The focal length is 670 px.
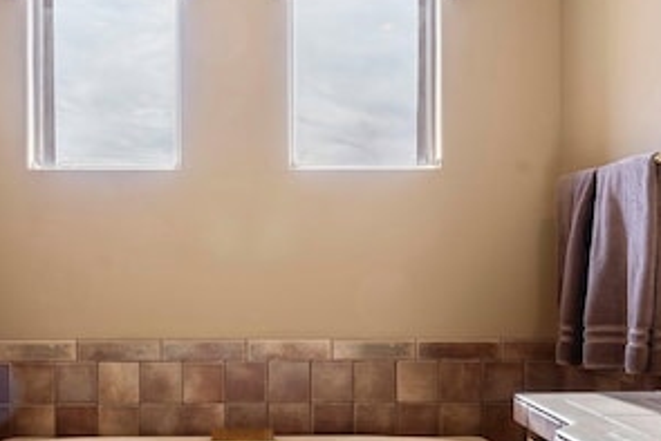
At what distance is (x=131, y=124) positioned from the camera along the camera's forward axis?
8.40 ft

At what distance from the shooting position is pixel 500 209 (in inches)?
104

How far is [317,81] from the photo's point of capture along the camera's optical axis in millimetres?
2650

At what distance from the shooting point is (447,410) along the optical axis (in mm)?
2521

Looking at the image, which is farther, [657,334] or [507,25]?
[507,25]

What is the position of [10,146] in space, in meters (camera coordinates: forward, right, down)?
(2.42, -1.21, -0.28)

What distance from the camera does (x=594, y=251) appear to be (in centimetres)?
223

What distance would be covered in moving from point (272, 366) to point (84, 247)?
0.83m

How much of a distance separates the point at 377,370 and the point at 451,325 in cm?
33

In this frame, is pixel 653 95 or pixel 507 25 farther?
pixel 507 25

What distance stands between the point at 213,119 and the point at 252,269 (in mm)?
576

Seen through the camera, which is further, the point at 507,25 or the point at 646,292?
the point at 507,25

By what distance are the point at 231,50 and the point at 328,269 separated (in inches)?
35.1

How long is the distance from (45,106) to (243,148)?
0.79 meters

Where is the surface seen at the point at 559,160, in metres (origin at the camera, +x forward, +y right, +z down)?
(2.67, 0.83, -0.21)

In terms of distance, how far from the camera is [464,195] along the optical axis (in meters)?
2.61

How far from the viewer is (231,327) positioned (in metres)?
2.46

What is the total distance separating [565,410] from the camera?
1439mm

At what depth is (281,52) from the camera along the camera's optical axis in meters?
2.57

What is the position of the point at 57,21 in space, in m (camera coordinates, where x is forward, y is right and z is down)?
(2.57, -1.07, -0.77)

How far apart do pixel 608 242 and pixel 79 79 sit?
6.42ft
